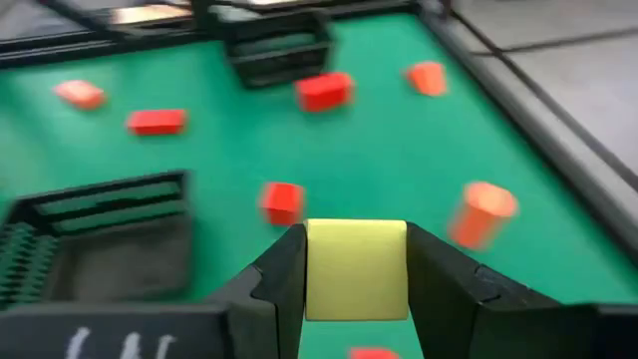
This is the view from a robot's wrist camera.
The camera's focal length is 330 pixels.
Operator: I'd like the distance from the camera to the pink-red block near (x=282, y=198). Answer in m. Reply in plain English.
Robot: The pink-red block near (x=282, y=198) appears at a camera distance of 0.294 m.
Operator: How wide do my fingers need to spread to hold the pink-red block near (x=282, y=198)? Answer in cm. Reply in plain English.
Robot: In reality, the pink-red block near (x=282, y=198) is 3.7 cm wide.
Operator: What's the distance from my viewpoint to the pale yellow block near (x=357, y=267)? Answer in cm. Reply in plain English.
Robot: The pale yellow block near (x=357, y=267) appears at a camera distance of 9.1 cm.
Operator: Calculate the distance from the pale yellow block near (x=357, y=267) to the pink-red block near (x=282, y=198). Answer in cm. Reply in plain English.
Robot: Between the pale yellow block near (x=357, y=267) and the pink-red block near (x=282, y=198), the distance is 20.8 cm.
